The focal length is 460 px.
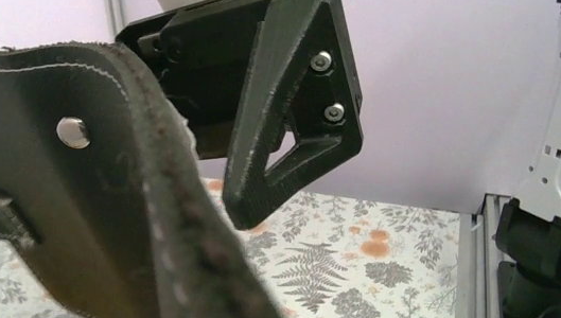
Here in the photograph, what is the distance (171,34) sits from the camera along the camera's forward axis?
0.594 feet

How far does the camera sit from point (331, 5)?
6.34 inches

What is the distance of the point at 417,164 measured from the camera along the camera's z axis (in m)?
0.860

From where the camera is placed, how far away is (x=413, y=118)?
32.80 inches

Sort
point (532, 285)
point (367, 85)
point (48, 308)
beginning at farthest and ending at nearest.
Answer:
point (367, 85) → point (48, 308) → point (532, 285)

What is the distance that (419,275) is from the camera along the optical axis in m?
0.642

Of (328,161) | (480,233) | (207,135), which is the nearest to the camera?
(328,161)

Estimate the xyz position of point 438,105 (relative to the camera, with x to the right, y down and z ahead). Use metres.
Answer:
(0.258, -0.088, 0.813)

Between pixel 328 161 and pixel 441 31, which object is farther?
pixel 441 31

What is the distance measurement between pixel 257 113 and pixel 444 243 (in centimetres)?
64.3

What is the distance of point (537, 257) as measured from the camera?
493mm

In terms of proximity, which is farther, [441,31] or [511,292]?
[441,31]

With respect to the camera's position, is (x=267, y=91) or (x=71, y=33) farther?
(x=71, y=33)

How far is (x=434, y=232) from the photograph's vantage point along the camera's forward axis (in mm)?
740

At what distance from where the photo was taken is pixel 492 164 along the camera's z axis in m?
0.823

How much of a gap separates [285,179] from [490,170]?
2.487 feet

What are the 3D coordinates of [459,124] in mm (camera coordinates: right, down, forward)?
(293, -56, 815)

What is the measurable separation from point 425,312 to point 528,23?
45.3 centimetres

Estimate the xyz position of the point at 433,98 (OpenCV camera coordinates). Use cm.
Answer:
(24.9, -10.0, 81.1)

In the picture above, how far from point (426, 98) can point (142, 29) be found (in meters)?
0.689

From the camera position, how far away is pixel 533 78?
757 mm

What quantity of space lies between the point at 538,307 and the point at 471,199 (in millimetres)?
348

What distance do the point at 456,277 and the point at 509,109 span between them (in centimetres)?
30.3
